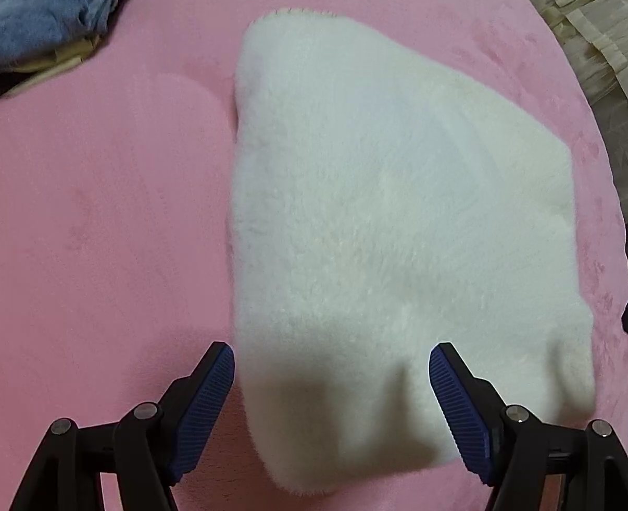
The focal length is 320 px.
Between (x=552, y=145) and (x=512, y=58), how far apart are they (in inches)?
6.23

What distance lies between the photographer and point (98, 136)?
19.9 centimetres

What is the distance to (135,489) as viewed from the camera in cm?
4.6

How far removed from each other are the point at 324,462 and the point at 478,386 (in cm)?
10.3

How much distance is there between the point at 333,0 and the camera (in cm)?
24.6

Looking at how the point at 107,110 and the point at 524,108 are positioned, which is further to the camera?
the point at 524,108

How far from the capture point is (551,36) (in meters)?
0.388

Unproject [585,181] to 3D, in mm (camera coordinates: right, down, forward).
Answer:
(323, -92, 276)

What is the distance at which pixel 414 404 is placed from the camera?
0.523 ft

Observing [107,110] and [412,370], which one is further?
[107,110]

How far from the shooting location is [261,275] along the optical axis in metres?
0.169

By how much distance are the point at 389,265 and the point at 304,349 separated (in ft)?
0.212

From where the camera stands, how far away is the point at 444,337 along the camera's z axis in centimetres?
17.8

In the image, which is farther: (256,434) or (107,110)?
(107,110)

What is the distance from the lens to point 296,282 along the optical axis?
0.165 m

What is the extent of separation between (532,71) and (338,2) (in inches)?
11.30

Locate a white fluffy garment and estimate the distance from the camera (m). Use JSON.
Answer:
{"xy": [382, 235], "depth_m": 0.176}

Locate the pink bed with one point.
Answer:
(70, 235)

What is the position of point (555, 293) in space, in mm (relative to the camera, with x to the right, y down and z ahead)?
(205, 31, 216)
